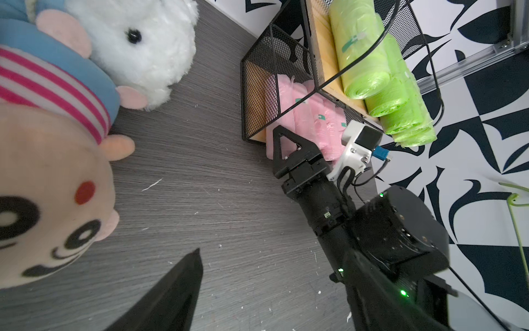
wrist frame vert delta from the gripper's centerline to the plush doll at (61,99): 0.06 m up
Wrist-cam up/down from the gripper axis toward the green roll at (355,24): up
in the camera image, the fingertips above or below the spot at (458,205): below
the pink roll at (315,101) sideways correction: 0.10 m to the right
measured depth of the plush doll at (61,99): 0.13 m
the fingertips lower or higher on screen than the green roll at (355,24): lower
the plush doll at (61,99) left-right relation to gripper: left
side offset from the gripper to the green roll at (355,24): 0.11 m to the right
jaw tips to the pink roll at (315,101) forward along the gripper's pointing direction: 0.34 m
